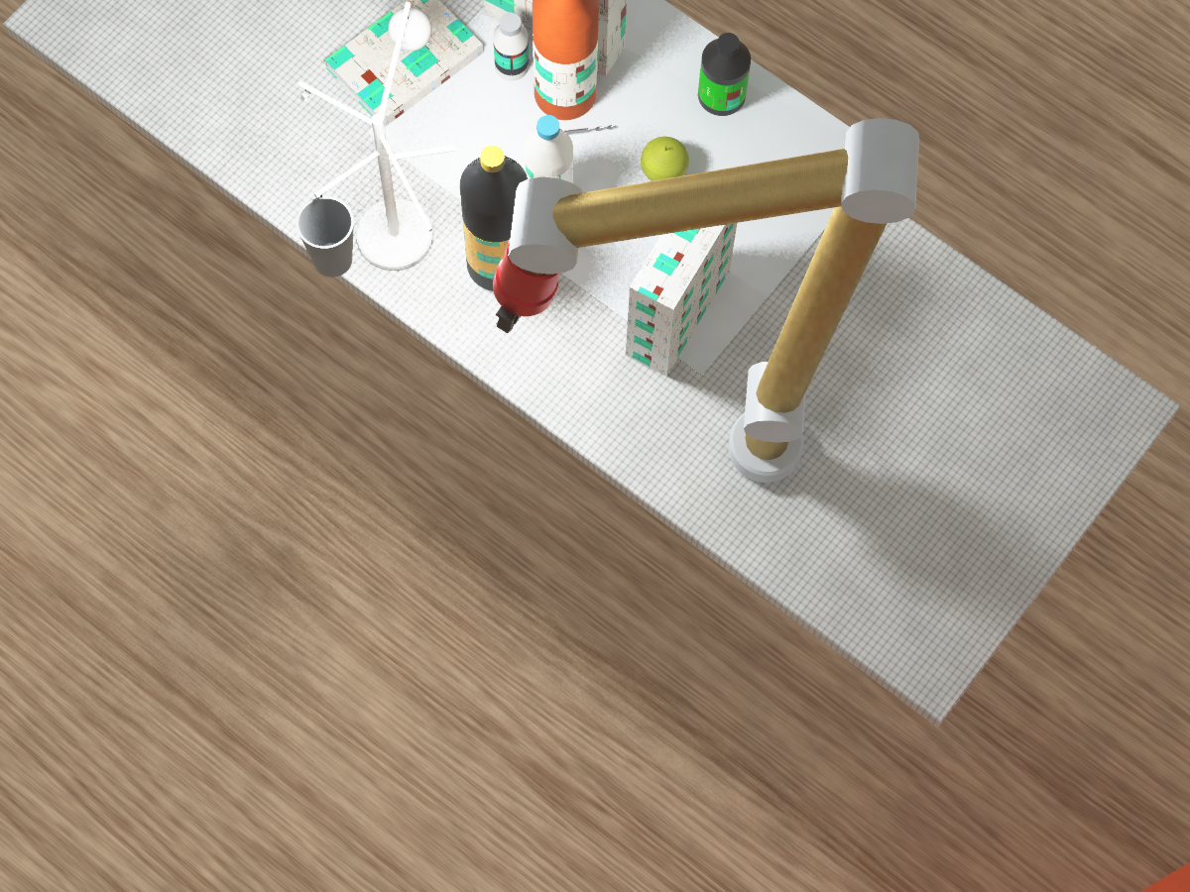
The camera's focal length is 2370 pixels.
How far off is pixel x=568, y=104 from whoever took this picture?
Approx. 10.8 feet
Find the depth of the book at x=413, y=68.
Approx. 10.9 feet
Can you tell how far the box at x=675, y=292 is from the camera?
Approx. 9.8 feet
